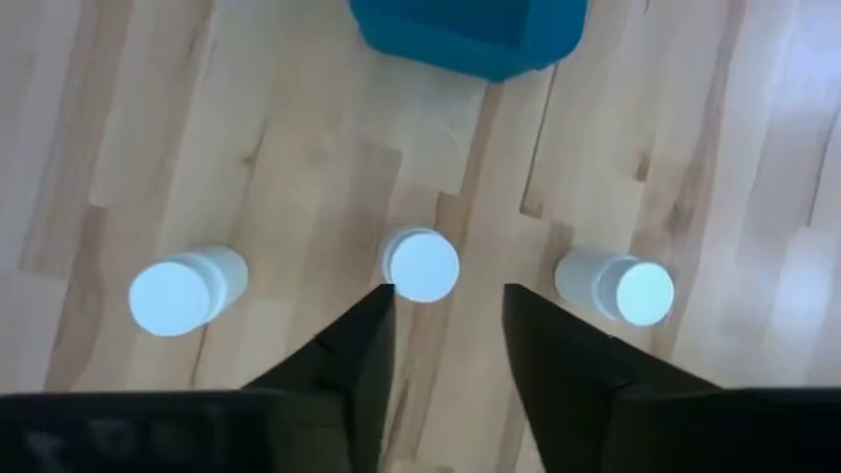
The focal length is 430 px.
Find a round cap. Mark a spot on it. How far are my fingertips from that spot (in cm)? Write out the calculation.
Where the fingertips would meet: pixel (460, 305), depth ≈ 10.9 cm
Round cap: pixel (422, 264), depth ≈ 21.1 cm
Forward = object depth - fingertip depth = 21.1 - 10.9 = 10.2 cm
Right of the fingertips ≈ -0.9 cm
Down from the fingertips ≈ -0.3 cm
Straight-line distance = sqrt(forward^2 + right^2 + down^2) = sqrt(10.2^2 + (-0.9)^2 + (-0.3)^2) = 10.2 cm
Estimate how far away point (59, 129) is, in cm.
24.9
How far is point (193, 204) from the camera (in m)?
0.262
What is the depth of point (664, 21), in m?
0.301
